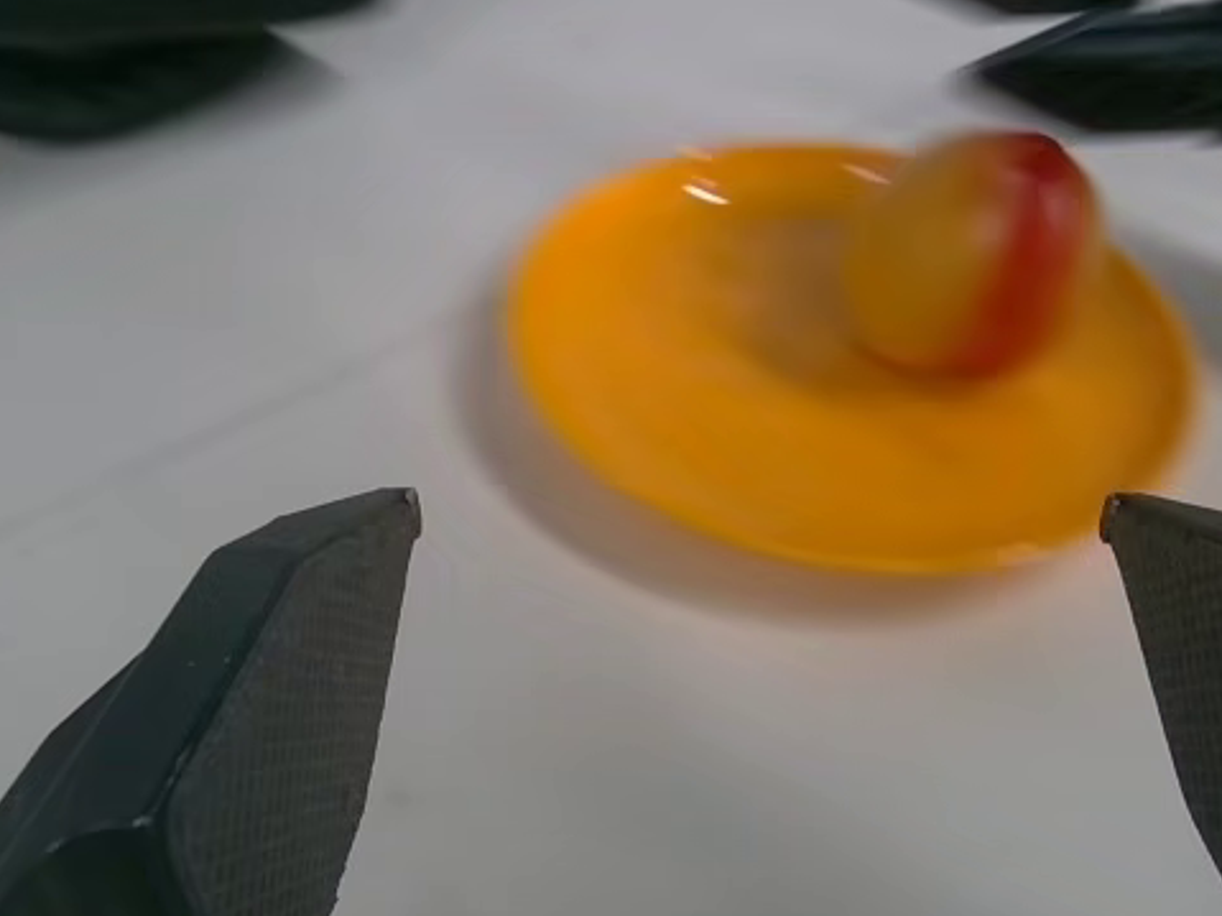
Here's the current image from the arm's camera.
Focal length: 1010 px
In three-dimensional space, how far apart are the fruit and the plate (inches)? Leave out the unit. 3.2
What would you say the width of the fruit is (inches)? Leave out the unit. 2.9
